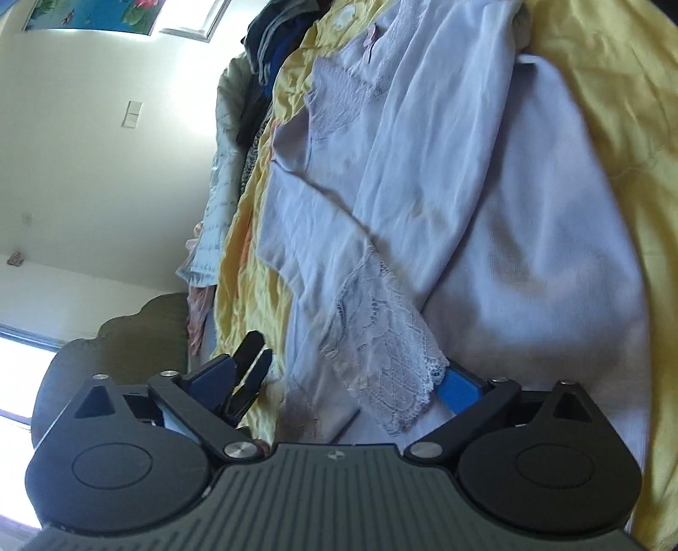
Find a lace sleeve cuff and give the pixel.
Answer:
[390, 364]

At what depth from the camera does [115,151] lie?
59.66 inches

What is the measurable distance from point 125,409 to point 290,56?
2.031 ft

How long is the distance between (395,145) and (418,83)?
4.9cm

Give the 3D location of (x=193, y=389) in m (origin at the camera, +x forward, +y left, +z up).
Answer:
(0.094, 0.047, -0.036)

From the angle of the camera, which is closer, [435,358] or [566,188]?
[566,188]

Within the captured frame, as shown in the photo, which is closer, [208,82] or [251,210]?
[251,210]

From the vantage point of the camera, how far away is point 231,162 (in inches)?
35.45

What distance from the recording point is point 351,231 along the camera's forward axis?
8.68 inches

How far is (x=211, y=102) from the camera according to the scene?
160.9 centimetres

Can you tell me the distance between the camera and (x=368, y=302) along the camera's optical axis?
0.19 metres

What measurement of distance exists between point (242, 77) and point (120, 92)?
1.18 meters

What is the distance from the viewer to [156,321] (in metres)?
1.67

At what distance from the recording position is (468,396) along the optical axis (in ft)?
0.30

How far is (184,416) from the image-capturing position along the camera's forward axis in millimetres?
65

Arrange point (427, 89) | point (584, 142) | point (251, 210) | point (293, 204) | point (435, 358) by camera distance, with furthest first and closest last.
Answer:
point (251, 210) → point (293, 204) → point (427, 89) → point (435, 358) → point (584, 142)

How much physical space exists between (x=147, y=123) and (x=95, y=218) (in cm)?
72.8

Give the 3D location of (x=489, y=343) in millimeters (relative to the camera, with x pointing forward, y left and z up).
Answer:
(117, -64, -25)
